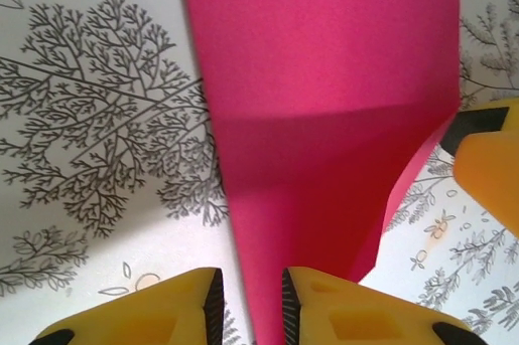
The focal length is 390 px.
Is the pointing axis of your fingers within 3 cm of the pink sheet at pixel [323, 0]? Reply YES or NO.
NO

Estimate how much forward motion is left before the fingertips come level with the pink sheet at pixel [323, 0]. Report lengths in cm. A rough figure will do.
6

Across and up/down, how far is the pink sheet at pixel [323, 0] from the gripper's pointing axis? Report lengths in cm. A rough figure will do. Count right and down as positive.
2, -6

